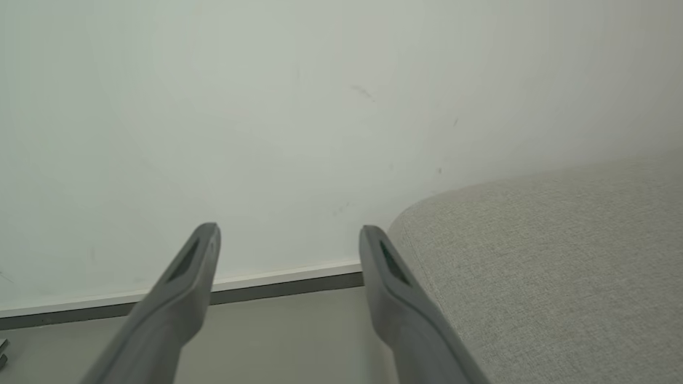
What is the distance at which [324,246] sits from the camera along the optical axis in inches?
30.36

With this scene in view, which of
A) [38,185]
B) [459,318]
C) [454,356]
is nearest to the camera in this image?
[454,356]

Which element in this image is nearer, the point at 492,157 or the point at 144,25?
the point at 144,25

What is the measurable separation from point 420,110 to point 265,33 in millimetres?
296

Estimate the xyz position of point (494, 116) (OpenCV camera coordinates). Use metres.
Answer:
(0.268, -0.134, 0.675)

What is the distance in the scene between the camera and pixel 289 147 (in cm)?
66.8

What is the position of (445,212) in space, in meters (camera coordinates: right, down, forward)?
(0.118, 0.023, 0.425)

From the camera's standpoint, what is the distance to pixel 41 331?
78.6 cm

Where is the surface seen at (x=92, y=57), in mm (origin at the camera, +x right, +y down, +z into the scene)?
(-426, -233, 567)

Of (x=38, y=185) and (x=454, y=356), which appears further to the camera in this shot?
(x=38, y=185)

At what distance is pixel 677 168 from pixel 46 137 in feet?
3.05

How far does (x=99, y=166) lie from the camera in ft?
2.13

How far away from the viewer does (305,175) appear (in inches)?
27.34

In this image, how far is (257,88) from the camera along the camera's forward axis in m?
0.62

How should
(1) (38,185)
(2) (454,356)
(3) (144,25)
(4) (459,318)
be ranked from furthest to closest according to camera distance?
(1) (38,185), (3) (144,25), (4) (459,318), (2) (454,356)

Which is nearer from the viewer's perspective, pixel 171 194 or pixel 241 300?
pixel 171 194

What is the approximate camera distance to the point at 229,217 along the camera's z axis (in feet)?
2.36

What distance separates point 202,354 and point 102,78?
567 mm

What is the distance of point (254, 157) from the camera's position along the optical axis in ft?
2.19

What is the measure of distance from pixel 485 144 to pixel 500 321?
1.571 ft

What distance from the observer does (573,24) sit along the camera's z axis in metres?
0.62

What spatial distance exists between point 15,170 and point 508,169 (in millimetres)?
977

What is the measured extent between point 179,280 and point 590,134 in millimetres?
805
